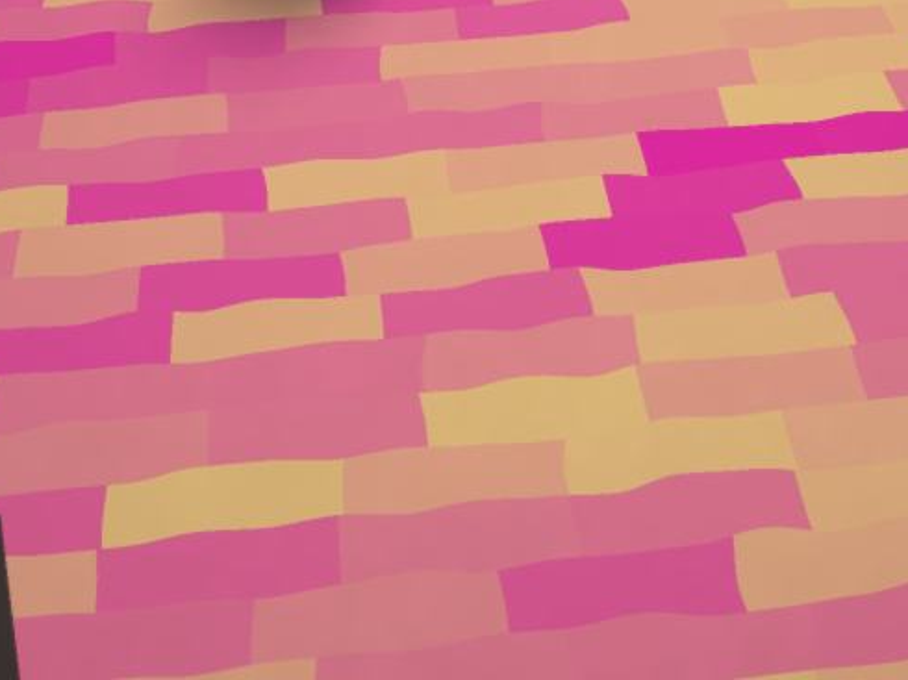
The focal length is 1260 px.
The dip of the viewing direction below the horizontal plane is 55 degrees.
